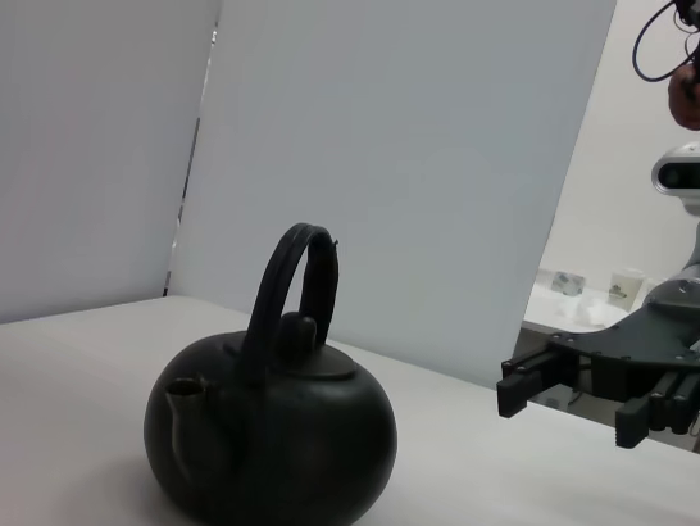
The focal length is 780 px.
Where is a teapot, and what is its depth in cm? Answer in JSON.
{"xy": [271, 439], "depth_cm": 36.2}
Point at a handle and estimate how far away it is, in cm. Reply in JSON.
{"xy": [303, 237], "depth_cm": 38.4}
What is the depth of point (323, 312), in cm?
44.3
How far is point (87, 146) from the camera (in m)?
0.708
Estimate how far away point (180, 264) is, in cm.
91.8
